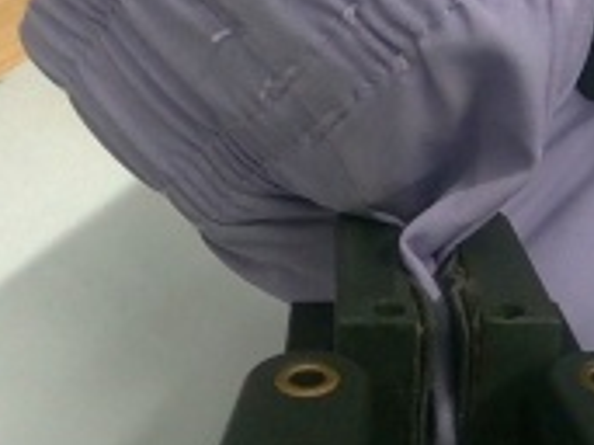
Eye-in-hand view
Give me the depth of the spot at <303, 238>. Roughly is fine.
10 centimeters.
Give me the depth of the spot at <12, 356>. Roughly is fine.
19 centimeters.
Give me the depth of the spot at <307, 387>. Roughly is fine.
7 centimeters.
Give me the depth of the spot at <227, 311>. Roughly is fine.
20 centimeters.
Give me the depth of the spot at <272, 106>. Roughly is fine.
9 centimeters.
